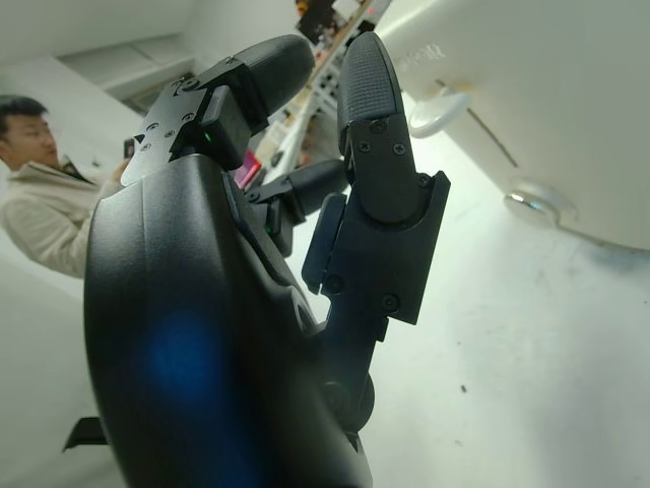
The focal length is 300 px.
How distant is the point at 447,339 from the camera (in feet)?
0.866

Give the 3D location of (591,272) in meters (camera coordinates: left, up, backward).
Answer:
(-0.192, -0.026, -0.208)

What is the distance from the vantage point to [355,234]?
0.260 ft

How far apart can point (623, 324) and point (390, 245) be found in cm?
20.1

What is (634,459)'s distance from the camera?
14.3 cm

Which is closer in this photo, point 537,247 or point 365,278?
point 365,278

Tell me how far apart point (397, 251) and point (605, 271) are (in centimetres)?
21.5

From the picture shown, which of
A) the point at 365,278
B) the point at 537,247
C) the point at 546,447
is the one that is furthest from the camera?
the point at 537,247

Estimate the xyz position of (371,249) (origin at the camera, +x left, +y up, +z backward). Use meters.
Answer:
(-0.014, -0.003, -0.079)

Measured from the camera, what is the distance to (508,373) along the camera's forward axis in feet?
0.702

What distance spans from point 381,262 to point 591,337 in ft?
0.658

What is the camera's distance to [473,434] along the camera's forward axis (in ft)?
0.687

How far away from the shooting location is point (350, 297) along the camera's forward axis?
77 mm

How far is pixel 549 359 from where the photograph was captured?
0.654 ft

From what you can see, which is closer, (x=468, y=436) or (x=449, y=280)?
(x=468, y=436)

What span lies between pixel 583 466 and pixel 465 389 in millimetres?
80

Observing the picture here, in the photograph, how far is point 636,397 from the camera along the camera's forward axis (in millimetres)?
156

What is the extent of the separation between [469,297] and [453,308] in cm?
1.7

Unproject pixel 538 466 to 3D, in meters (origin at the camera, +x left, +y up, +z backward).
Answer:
(-0.130, -0.135, -0.172)

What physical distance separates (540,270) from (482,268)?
46 millimetres

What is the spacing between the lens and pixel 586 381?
178 mm

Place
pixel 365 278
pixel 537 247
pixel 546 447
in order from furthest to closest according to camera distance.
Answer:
1. pixel 537 247
2. pixel 546 447
3. pixel 365 278

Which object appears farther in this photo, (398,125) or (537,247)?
(537,247)
